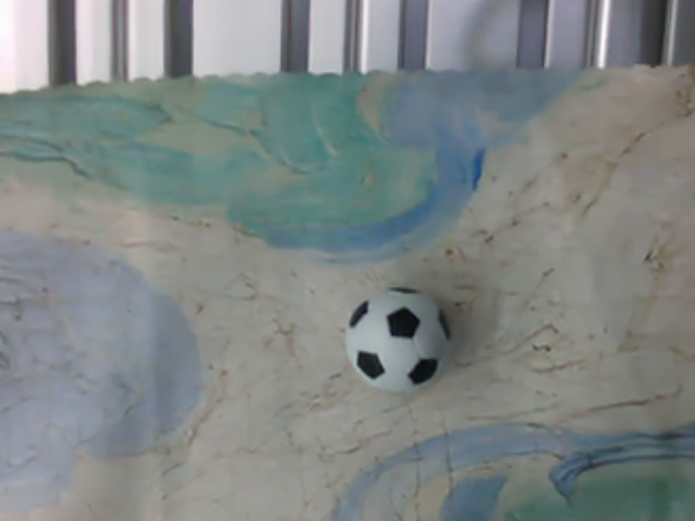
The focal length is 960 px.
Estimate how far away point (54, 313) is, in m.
0.337
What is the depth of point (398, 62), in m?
0.320
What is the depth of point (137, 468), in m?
0.345
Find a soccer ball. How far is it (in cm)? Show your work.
Pixel: (396, 324)
Opposite edges: (380, 387), (412, 290)
Size in pixels = sqrt((412 - 380)^2 + (387 - 290)^2) = 102 px
Actual size: about 3.3 cm
Distance from the camera = focal length * actual size / size in pixels = 960 * 3.3 / 102 = 31.1 cm
